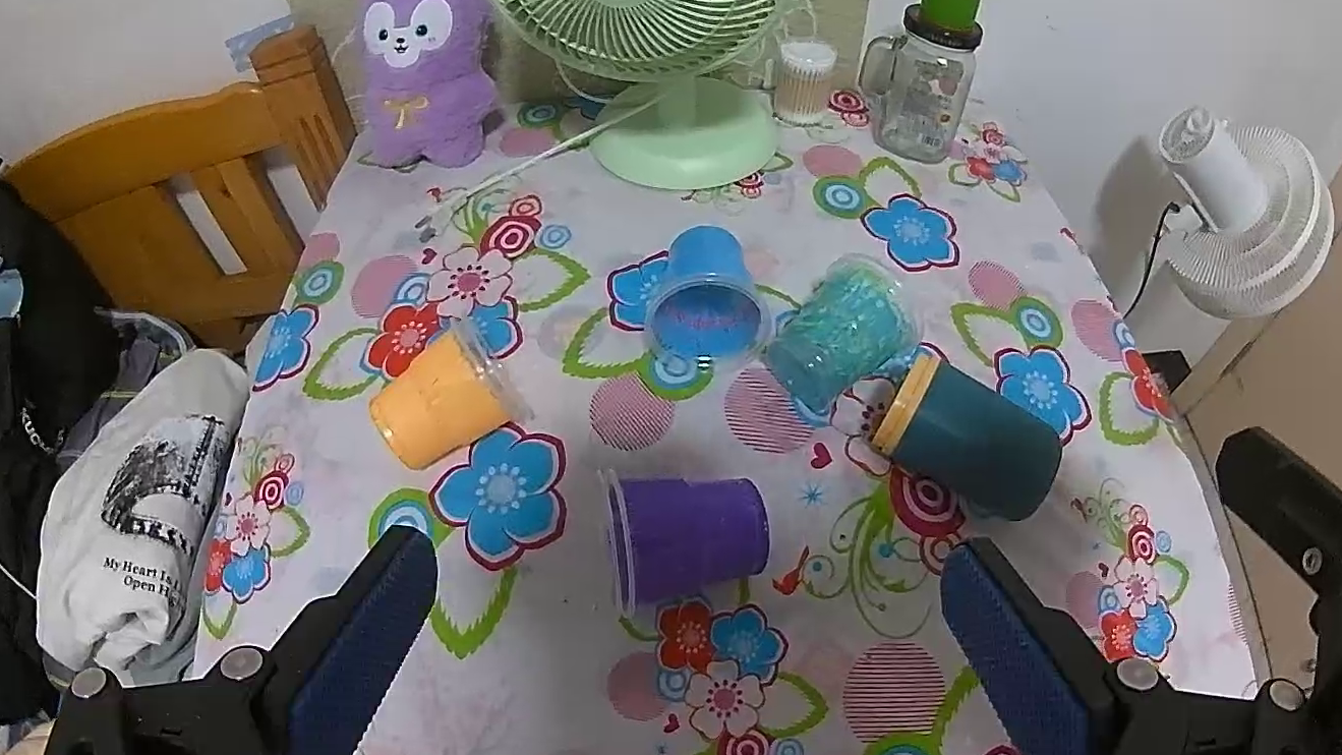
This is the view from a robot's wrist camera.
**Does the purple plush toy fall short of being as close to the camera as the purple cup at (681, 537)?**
yes

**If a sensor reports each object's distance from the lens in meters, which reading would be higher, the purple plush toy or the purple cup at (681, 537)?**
the purple plush toy

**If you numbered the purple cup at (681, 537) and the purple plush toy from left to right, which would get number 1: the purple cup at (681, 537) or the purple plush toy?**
the purple plush toy

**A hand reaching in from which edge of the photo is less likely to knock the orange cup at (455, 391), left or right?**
right

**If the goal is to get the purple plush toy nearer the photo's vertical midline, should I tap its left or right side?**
left

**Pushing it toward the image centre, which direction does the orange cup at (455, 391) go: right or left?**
right

